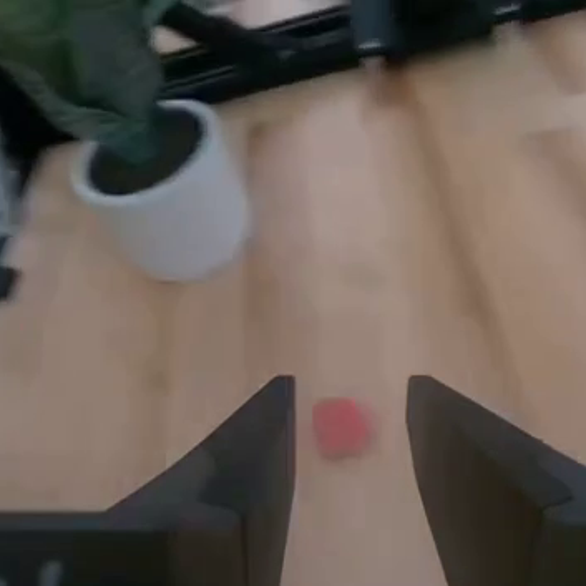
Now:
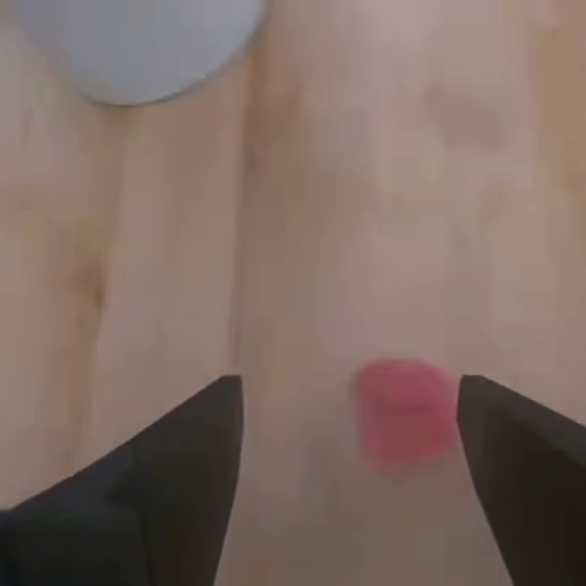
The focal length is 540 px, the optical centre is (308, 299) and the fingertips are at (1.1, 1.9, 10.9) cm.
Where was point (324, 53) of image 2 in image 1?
[288, 248]
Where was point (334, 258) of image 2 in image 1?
[300, 350]
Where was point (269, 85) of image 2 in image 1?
[259, 269]
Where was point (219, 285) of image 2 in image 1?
[236, 371]
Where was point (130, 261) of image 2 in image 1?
[182, 365]
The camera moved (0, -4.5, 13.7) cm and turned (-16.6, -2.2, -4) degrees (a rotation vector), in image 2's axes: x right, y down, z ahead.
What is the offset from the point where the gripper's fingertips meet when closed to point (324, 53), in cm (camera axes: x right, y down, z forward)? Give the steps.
Same point in image 1: (288, 248)
Lens distortion: small, but the parallax is too slight for a reliable depth
Depth by eye ≈ 19.4 cm
Right of the camera = (x − centre x) × depth / focal length = (324 − 308) × 19.4 / 540 = 0.6 cm
Down from the camera = (y − centre y) × depth / focal length = (53 − 299) × 19.4 / 540 = -8.8 cm
Offset = (right, down, depth) − fingertips = (0.6, -8.8, 19.4) − (1.1, 1.9, 10.9) = (-0.5, -10.7, 8.5) cm
Is that point where the fingertips would close? no
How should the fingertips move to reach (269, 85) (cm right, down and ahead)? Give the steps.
Same point in image 1: (259, 269)
Lens distortion: small, but the parallax is too slight for a reliable depth
Depth by eye ≈ 19.5 cm
Right of the camera = (x − centre x) × depth / focal length = (269 − 308) × 19.5 / 540 = -1.4 cm
Down from the camera = (y − centre y) × depth / focal length = (85 − 299) × 19.5 / 540 = -7.7 cm
Offset = (right, down, depth) − fingertips = (-1.4, -7.7, 19.5) − (1.1, 1.9, 10.9) = (-2.5, -9.6, 8.6) cm
Is that point where the fingertips would close? no
